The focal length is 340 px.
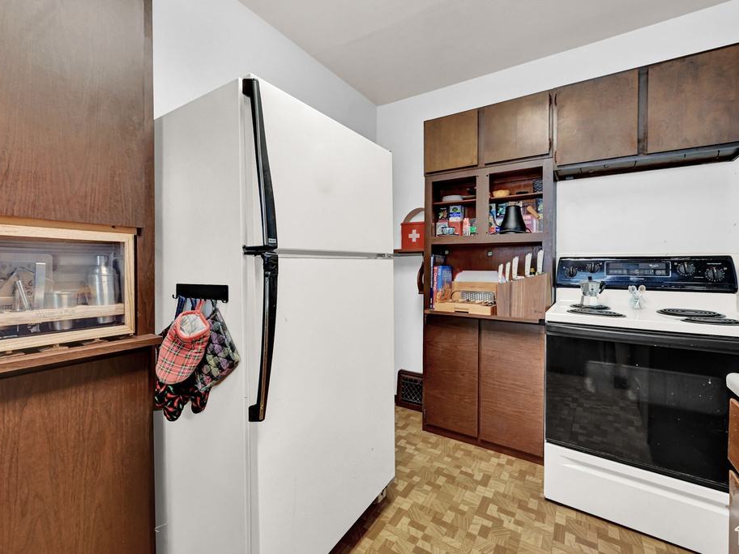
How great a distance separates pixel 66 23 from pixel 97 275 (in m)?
0.76

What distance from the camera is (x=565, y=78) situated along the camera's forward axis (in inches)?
97.7

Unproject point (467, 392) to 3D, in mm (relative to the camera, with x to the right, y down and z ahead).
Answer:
(685, 812, 2421)

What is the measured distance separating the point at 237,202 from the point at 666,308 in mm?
2325

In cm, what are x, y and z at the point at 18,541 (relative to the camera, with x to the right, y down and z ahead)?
(-101, 76, 93)

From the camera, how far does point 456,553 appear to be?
1.52 metres

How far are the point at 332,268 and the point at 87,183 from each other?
846mm

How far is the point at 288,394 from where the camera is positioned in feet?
3.82

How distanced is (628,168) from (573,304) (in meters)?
0.96

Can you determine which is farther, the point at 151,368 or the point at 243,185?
the point at 151,368

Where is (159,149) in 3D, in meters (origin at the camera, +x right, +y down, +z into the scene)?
(-0.83, -0.50, 1.29)

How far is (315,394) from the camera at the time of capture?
1.28 meters

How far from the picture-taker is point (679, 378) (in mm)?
1588

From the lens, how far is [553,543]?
1.60m

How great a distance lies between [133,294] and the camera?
3.83 ft

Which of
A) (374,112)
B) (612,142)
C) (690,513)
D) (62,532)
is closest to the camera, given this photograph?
(62,532)

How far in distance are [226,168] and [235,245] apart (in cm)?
25

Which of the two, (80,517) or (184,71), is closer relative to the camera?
(80,517)

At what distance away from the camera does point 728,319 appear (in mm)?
1684

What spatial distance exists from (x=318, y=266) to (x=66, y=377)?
2.89 ft

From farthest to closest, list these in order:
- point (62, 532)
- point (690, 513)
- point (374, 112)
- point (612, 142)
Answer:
point (374, 112)
point (612, 142)
point (690, 513)
point (62, 532)

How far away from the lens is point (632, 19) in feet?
7.05

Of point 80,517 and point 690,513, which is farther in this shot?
point 690,513
